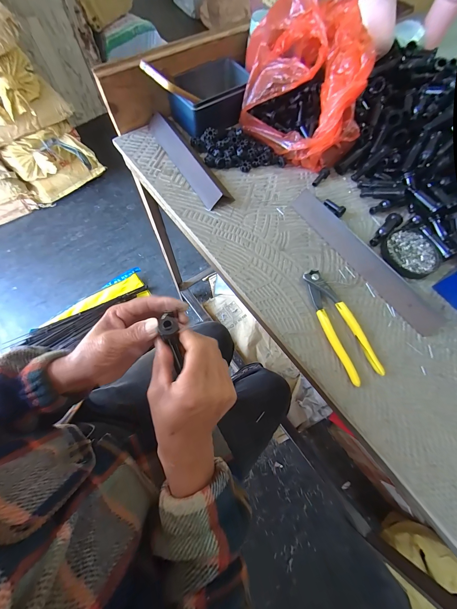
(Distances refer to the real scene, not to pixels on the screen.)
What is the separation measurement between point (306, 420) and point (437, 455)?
0.753 m

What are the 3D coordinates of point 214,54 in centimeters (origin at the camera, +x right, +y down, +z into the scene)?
(-2.7, -48.0, 46.4)

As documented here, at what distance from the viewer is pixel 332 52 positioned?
15.49 inches

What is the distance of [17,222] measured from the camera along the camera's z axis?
1379 millimetres

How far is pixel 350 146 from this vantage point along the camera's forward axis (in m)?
0.443

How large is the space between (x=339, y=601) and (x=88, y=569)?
1.425 m

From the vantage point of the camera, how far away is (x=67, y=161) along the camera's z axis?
1.336 m

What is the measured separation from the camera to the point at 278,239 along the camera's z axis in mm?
393

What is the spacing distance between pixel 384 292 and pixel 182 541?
38.4 centimetres

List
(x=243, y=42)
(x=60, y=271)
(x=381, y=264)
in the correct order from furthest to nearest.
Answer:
(x=60, y=271) > (x=243, y=42) > (x=381, y=264)

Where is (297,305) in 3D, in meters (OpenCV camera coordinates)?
(0.100, 0.001, 0.348)

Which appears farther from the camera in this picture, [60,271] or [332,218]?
[60,271]

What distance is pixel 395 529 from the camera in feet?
2.624

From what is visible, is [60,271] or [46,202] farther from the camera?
[46,202]

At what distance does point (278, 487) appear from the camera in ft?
3.085

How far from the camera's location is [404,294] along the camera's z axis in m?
0.345

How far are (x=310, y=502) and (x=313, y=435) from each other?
23.1cm

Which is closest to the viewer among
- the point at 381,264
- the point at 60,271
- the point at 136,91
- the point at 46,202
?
the point at 381,264

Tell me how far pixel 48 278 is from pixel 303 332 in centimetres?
138.1

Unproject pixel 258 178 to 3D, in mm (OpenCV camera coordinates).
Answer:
(56, -231, 443)

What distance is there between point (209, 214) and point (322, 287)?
0.216 m

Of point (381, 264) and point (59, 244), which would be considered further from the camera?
point (59, 244)

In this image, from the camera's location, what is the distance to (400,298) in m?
0.349
